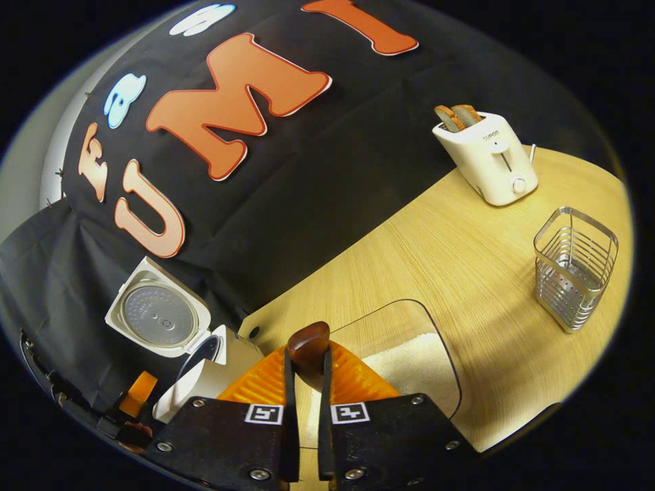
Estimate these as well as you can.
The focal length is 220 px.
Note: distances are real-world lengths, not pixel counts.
Query: how far away is the spot at pixel (481,288) from the spot at pixel (383,206)
Result: approximately 0.342 m
Query: I want to know how far the spot at pixel (179,239) is from the spot at pixel (439,136).
Result: approximately 0.721 m
Query: checking depth order, the spot at pixel (439,136) or the spot at pixel (383,206) nearer the camera?
Result: the spot at pixel (439,136)
Query: Of the two, the spot at pixel (317,226) and the spot at pixel (306,94), which one is farther back?
Result: the spot at pixel (317,226)
Query: Please give distance of the spot at pixel (306,94) from the spot at pixel (258,300).
Result: approximately 0.683 m
Query: Distance of the spot at pixel (179,239) from the lens?
Result: approximately 0.520 m
Query: Quick one: the spot at pixel (258,300) or the spot at pixel (481,288), which is farther out from the camera?
Result: the spot at pixel (258,300)
